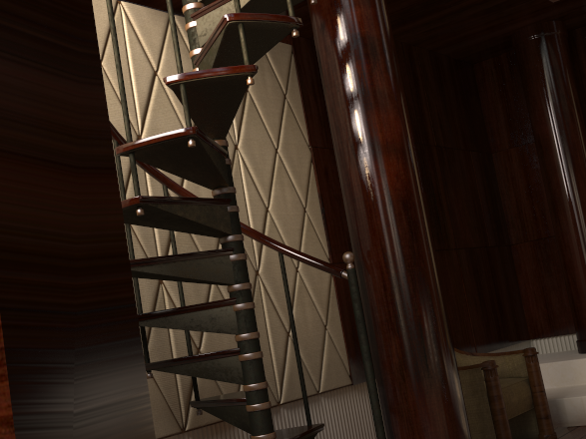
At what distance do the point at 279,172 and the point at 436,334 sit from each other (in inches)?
53.5

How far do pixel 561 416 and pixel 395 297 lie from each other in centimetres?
161

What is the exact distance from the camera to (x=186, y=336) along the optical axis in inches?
132

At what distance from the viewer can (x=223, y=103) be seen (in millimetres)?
2838

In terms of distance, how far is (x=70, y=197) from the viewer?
1654mm

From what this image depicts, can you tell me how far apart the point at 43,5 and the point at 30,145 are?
0.29 m

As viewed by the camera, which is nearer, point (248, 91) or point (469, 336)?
point (248, 91)

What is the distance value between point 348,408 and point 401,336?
1245 millimetres

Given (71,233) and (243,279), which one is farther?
(243,279)

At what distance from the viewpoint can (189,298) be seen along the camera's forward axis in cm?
360

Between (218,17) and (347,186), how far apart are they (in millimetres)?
807

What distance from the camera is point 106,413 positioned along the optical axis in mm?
1616

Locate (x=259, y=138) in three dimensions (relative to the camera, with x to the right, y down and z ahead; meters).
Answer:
(-0.16, -0.39, 4.20)

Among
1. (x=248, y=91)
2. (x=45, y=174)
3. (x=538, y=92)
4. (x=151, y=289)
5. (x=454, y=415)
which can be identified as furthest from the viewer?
(x=538, y=92)

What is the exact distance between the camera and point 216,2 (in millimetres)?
3008

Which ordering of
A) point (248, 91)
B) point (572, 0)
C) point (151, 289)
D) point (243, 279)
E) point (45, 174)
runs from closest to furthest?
point (45, 174)
point (243, 279)
point (151, 289)
point (248, 91)
point (572, 0)

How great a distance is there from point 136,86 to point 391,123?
1.07 meters

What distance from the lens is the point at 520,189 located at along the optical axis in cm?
562

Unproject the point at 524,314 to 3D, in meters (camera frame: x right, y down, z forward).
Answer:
(1.47, 0.60, 5.62)

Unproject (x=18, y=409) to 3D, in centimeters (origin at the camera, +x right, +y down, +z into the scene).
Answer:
(-45, 31, 147)

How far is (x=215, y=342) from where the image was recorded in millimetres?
3664

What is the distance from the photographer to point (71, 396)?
156 cm

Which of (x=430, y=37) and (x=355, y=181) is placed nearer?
(x=355, y=181)
